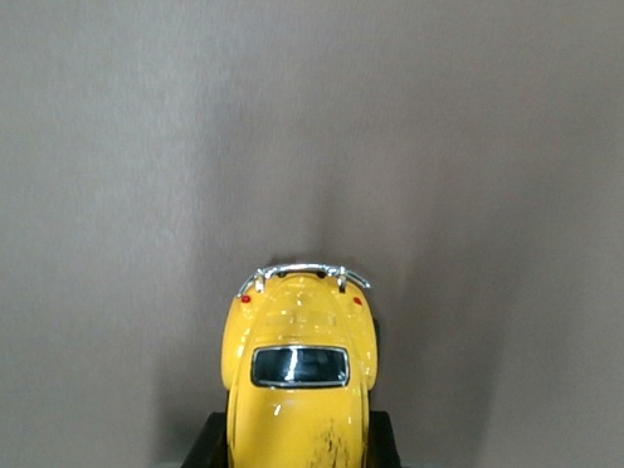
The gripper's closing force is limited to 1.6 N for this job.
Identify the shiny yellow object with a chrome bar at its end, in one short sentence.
It is a yellow toy car.

What's the camera's distance to the car @ [296, 375]? In cm, please.
12.3 cm

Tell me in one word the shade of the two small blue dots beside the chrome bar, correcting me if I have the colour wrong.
Red

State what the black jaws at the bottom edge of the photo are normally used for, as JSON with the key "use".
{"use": "gripping and holding objects"}

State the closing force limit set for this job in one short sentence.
The closing force limit is 1.6 N.

